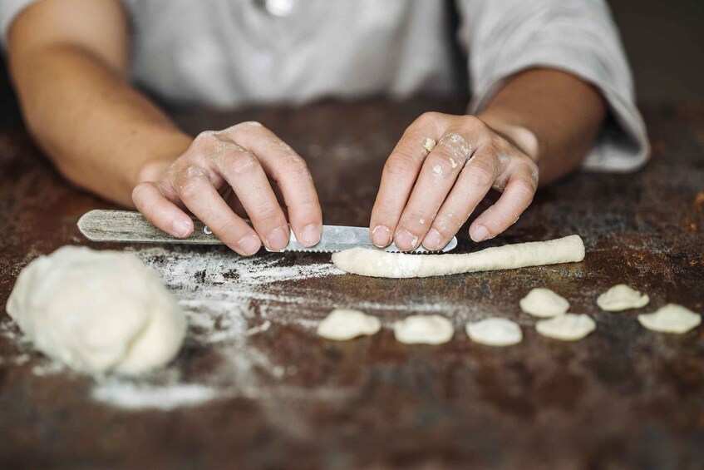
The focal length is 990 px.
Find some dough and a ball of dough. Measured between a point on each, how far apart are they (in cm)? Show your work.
Dough: at (457, 262), depth ≈ 54.4 cm
Ball of dough: at (98, 311), depth ≈ 46.4 cm
Gap across the image ≈ 17.9 cm
Depth gap = 54.4 - 46.4 = 8.0 cm
Total distance = √(gap across the image² + depth gap²) = √(17.9² + 8.0²) = 19.6 cm
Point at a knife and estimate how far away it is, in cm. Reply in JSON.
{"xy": [204, 235], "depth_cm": 55.7}
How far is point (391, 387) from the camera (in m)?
0.457
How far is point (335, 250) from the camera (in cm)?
55.9
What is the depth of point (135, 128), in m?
0.636
